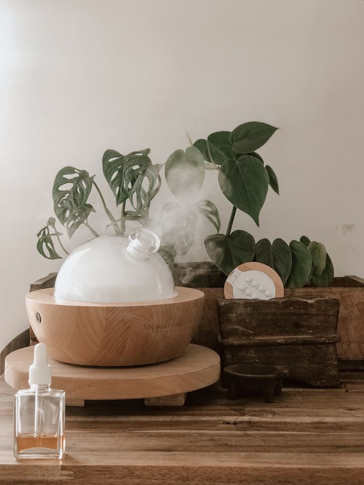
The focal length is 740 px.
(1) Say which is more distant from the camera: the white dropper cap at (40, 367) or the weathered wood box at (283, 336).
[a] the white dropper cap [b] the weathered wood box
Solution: [b] the weathered wood box
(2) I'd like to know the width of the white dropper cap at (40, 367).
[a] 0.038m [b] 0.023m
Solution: [b] 0.023m
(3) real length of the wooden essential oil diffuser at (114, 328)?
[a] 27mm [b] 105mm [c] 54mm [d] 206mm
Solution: [d] 206mm
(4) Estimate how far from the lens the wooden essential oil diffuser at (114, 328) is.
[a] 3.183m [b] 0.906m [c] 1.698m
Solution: [b] 0.906m
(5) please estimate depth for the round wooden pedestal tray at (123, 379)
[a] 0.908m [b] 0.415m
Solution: [a] 0.908m
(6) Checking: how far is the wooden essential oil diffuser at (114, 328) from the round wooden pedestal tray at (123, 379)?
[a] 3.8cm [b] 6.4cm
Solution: [b] 6.4cm
